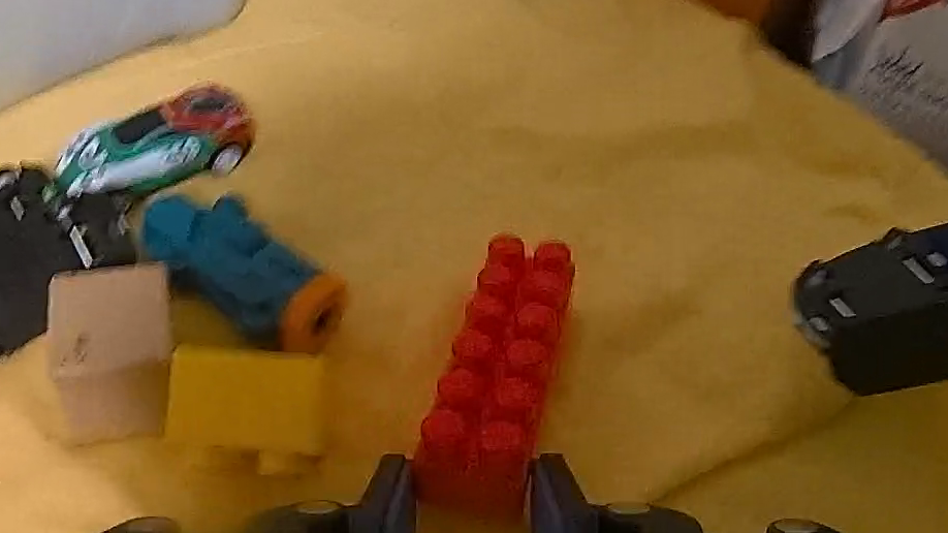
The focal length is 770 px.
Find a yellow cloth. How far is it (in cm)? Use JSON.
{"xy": [628, 146], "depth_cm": 25.0}
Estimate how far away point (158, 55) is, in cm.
26.2
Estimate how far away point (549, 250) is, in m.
0.184
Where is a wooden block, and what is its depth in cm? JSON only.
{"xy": [106, 352], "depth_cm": 14.7}
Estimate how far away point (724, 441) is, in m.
0.183
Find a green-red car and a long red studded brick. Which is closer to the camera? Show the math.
Green-red car: pixel (158, 151), depth ~ 20.9 cm
Long red studded brick: pixel (501, 370), depth ~ 16.2 cm
Compare the depths: 16.2 < 20.9
Closer: long red studded brick
